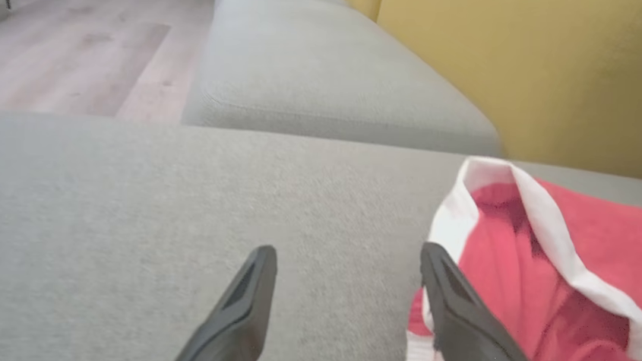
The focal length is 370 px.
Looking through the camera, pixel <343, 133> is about 59.2 cm away.
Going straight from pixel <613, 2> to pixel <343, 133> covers 46.1 cm.
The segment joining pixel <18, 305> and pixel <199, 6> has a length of 296.2 cm.
